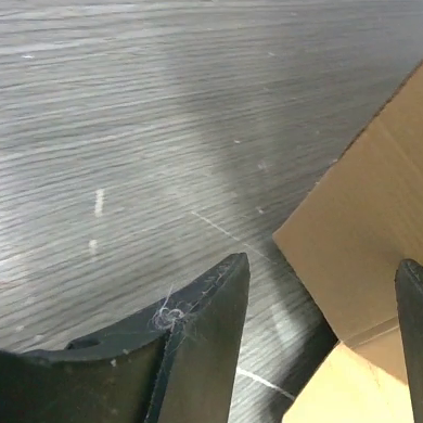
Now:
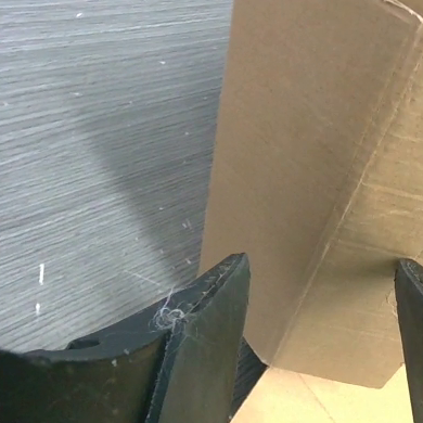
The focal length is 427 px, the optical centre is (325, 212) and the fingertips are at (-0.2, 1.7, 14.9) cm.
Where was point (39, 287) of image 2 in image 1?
[95, 220]
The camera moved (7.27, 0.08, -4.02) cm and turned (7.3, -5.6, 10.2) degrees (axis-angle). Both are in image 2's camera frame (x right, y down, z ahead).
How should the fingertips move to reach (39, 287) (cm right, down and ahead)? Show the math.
In image 1: (95, 220)
Lens distortion: small
Without the rotation = (95, 220) rotated by (-7.3, 5.6, -10.2) degrees = (153, 309)
Shift in x = 153 - 39 = 114 px
Pixels from centre = 153 - 325 = -172 px
Depth = (focal length · move right - pixels from centre · move ahead) / shift = (427 · 7.27 - (-172) · (-4.02)) / 114 = (3104.29 - 691.44) / 114 = 2412.85 / 114 = 21.2 cm
Right of the camera ≈ -14.4 cm
Down from the camera ≈ 3.8 cm
From the fingertips = (right, down, depth) - fingertips = (-14.4, 3.8, 21.2) - (-0.2, 1.7, 14.9) = (-14.2, 2.1, 6.3) cm
If I closed now, would that point be between the fingertips? no
